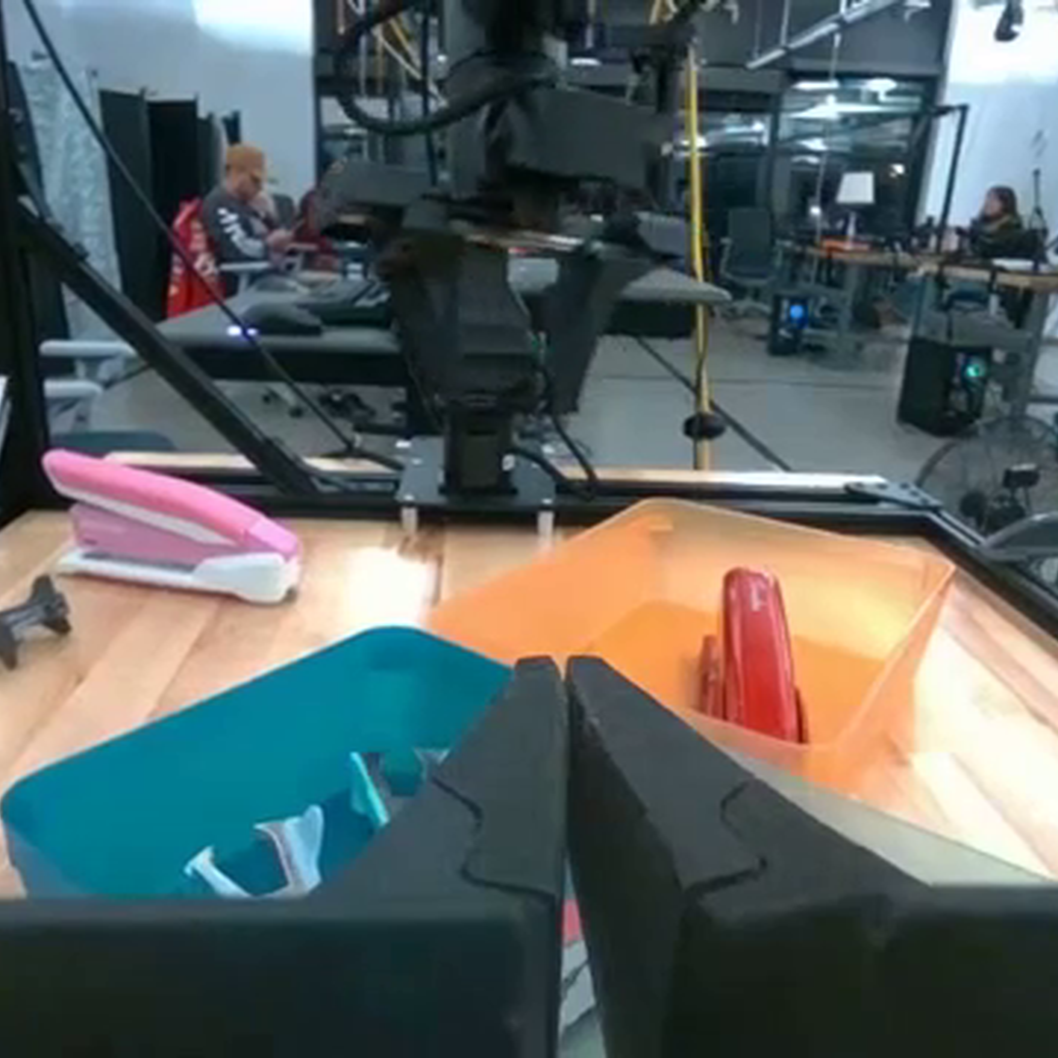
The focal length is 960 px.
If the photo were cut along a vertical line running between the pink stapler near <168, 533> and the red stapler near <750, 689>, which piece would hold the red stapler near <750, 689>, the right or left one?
right

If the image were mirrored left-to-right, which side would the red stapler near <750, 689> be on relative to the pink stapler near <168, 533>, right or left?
left

